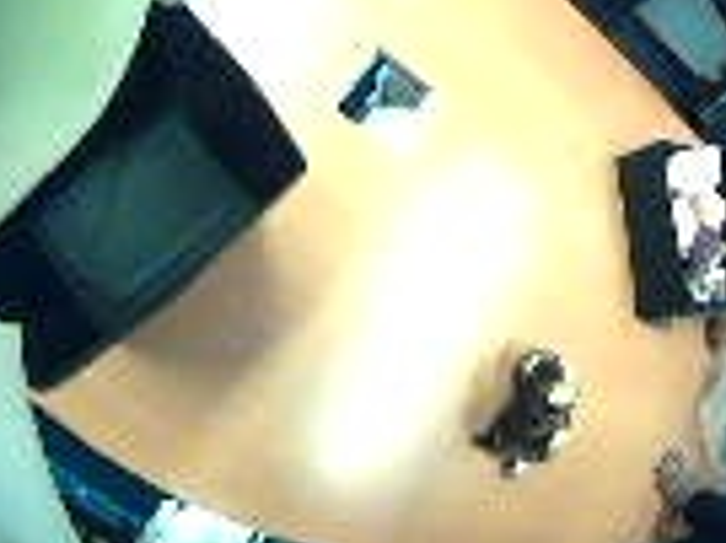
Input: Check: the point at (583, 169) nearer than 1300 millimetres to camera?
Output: yes
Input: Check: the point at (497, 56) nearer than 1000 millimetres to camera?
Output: yes
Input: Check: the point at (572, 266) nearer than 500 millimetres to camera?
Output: no
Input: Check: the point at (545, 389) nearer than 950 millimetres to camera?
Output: yes
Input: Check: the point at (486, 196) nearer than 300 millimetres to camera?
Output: no
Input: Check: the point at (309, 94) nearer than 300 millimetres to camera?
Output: no
